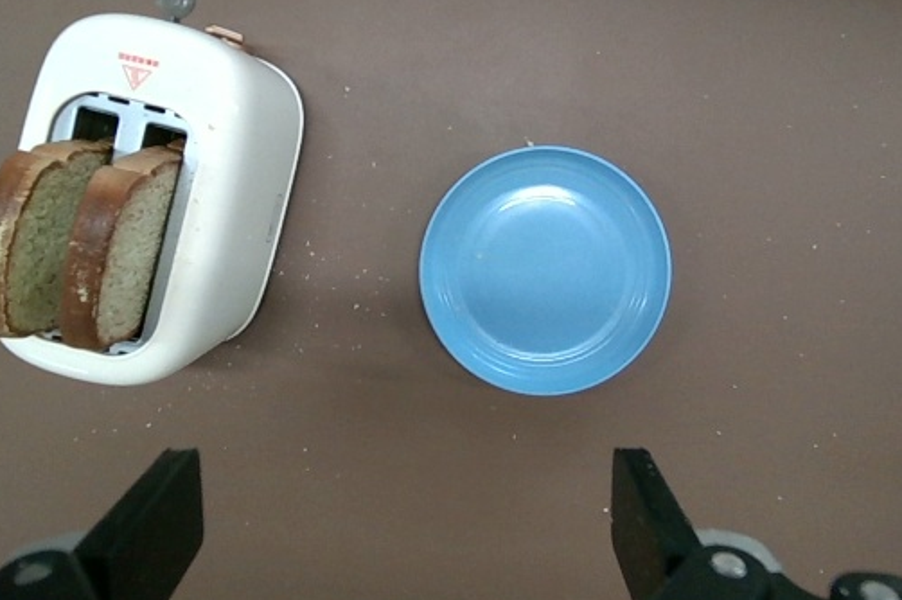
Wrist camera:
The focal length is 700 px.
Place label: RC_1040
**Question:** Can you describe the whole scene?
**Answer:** A white toaster with two slices of bread sticking out of its slots is at the left, and a round blue plate sits near the middle. They are on a brown surface scattered with crumbs. Two dark gripper fingers reach in from the bottom edge.

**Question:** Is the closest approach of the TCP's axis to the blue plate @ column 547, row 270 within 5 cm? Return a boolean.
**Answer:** False

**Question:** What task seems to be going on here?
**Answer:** The gripper seems to be about to move bread between the toaster and the plate.

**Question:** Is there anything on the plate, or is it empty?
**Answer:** It's empty.

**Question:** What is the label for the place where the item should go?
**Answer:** RC_1040

